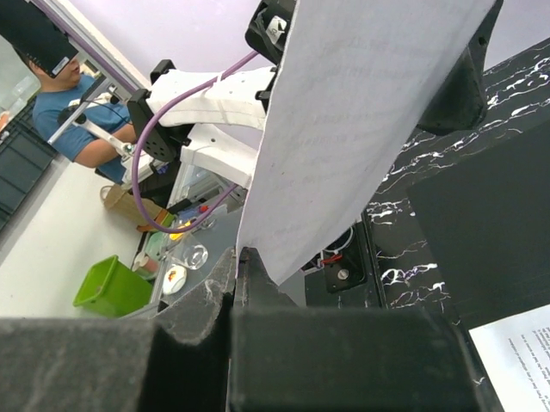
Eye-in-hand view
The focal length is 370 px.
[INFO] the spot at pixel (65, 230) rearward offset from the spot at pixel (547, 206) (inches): 72.2
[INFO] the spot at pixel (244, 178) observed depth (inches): 22.5
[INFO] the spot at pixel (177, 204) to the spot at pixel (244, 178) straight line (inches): 24.4
